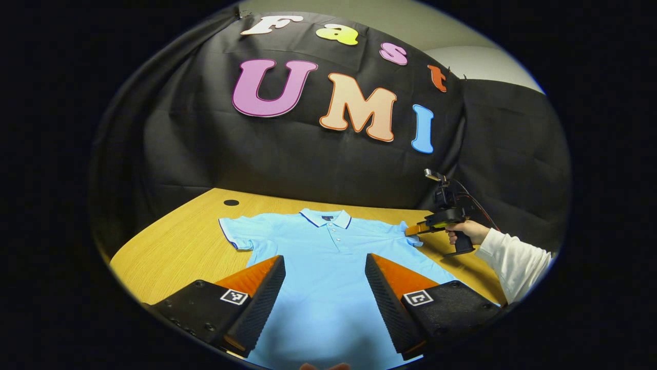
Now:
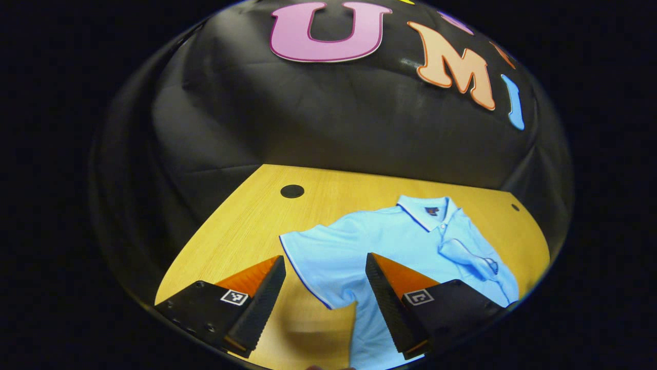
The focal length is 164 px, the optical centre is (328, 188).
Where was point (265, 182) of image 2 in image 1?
[212, 198]
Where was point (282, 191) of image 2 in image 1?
[224, 202]
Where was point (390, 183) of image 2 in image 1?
[301, 202]
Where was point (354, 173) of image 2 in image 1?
[276, 196]
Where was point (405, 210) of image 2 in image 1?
[304, 215]
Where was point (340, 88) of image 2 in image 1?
[268, 137]
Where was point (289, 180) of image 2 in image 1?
[230, 197]
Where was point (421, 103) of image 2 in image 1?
[322, 144]
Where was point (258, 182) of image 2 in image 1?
[207, 198]
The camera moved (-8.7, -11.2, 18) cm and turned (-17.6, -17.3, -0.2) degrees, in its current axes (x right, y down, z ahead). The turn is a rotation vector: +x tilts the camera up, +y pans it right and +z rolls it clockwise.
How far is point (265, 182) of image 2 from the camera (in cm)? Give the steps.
In image 1: (212, 198)
Lens distortion: too large to triangulate
Depth ≈ 38.2 cm
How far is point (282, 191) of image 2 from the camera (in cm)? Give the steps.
In image 1: (224, 202)
Lens distortion: too large to triangulate
Depth ≈ 35.1 cm
